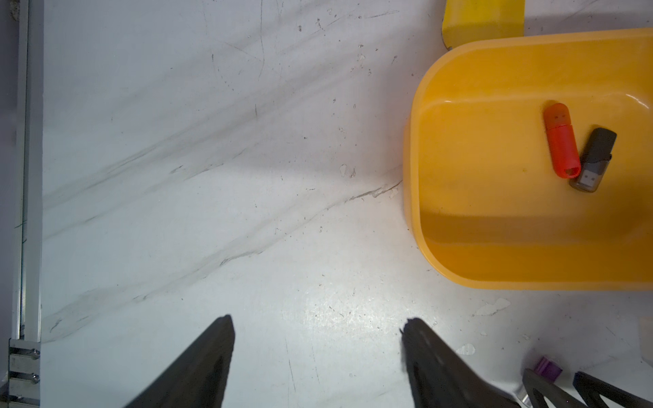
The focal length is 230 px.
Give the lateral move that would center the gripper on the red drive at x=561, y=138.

21.5 cm to the right

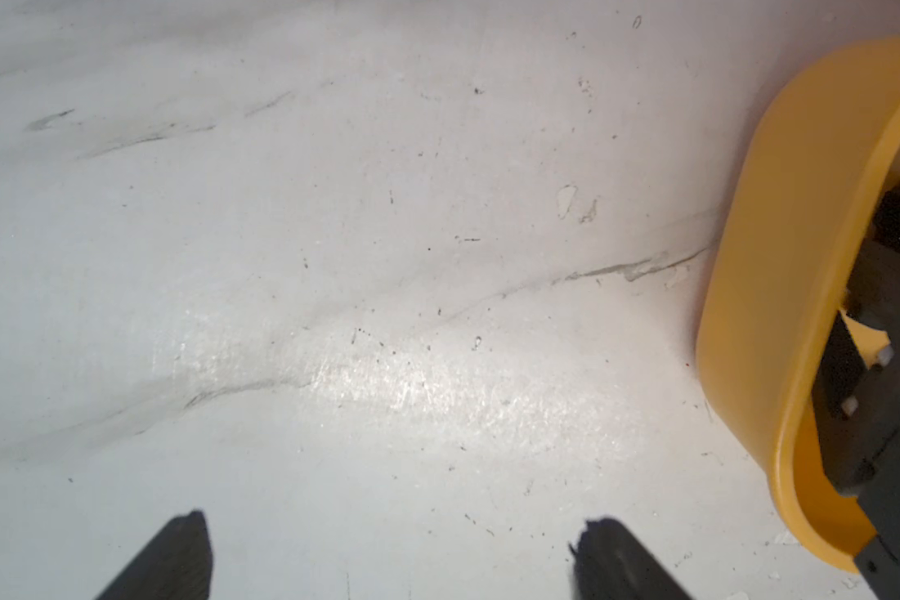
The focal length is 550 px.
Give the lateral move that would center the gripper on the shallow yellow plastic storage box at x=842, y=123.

12.1 cm to the right

